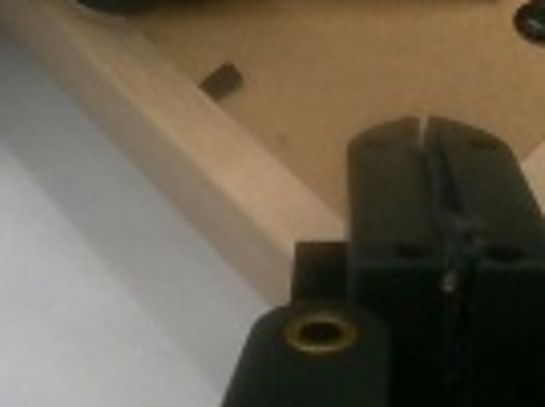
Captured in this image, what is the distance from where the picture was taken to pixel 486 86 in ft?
0.439

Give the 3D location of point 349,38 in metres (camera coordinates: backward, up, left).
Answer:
(-0.141, 0.027, -0.013)

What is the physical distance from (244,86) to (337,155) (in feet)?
0.064

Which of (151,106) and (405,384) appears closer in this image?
(405,384)

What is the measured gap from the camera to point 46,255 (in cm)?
15.3

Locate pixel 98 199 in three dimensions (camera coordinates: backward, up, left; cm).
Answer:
(-15.8, 0.1, 3.0)

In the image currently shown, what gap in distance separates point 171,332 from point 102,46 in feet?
0.153

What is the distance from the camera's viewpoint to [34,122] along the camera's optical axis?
0.555 feet

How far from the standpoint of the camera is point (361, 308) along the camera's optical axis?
0.074 meters

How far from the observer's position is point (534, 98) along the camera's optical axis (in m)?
0.132

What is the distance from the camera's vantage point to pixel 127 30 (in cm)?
14.1

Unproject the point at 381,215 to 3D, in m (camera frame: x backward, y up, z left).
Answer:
(-0.081, -0.001, -0.010)

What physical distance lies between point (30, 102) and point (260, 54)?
0.055 m

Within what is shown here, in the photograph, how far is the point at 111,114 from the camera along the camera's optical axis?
147mm

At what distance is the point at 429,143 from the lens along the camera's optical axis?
0.093 metres

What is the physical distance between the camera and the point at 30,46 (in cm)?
16.5

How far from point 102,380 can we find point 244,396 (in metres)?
0.080

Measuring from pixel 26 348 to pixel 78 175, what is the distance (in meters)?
0.034
